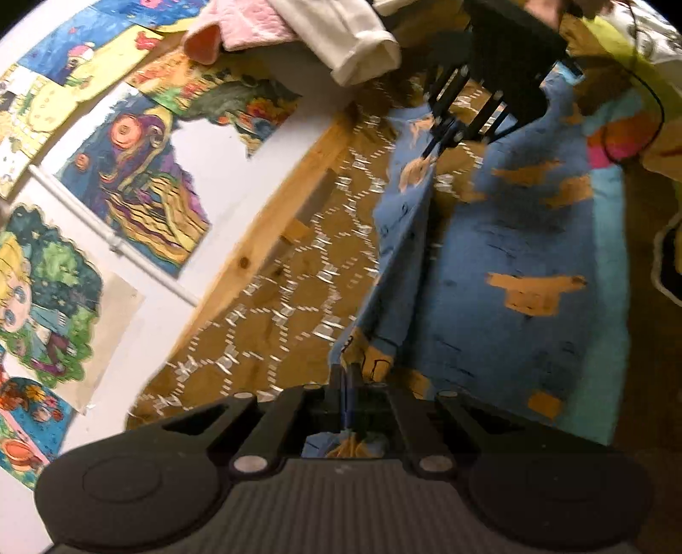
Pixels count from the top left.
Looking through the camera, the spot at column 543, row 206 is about 11.0 in away.
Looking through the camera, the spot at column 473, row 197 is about 13.7 in away.
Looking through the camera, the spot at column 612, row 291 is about 7.2 in away.
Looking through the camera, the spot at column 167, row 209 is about 19.9 in away.
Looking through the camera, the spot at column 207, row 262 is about 21.4 in away.
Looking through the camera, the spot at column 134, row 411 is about 12.2 in away.
